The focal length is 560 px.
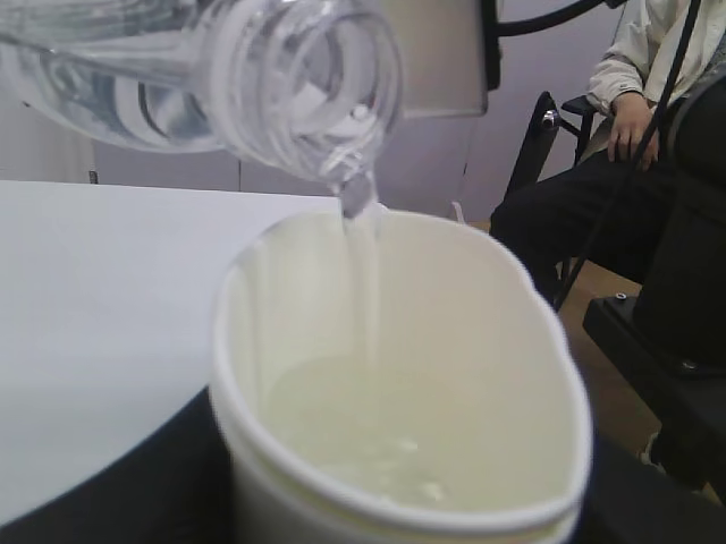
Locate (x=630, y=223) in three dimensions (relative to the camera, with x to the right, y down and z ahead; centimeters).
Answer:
(48.2, -5.4, 101.5)

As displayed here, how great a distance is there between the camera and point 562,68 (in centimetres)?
175.3

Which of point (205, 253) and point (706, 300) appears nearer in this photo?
point (706, 300)

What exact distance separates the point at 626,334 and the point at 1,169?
1.009 m

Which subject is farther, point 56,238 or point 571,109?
point 571,109

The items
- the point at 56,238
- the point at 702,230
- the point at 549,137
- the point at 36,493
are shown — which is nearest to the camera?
the point at 36,493

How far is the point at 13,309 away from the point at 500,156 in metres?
1.702

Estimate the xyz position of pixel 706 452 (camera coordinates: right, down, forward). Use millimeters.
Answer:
(185, 108, 304)

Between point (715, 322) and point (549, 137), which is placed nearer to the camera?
point (715, 322)

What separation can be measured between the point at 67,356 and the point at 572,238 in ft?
3.077

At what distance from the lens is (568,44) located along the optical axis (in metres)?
1.720

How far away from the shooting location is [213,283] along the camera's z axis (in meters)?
0.385

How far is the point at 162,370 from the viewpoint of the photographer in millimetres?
308

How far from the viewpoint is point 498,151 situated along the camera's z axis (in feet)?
6.061

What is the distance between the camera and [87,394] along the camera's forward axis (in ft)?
0.939

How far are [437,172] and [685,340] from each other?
4.925 feet

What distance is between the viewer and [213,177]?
156.5 cm

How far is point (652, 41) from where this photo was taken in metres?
1.272

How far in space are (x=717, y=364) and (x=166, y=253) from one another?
0.373 metres

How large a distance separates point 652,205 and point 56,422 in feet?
3.232

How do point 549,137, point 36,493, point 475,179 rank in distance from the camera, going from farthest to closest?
point 475,179
point 549,137
point 36,493

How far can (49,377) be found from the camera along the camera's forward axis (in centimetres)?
29.3

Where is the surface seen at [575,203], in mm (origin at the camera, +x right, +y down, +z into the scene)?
(396, -93, 1045)
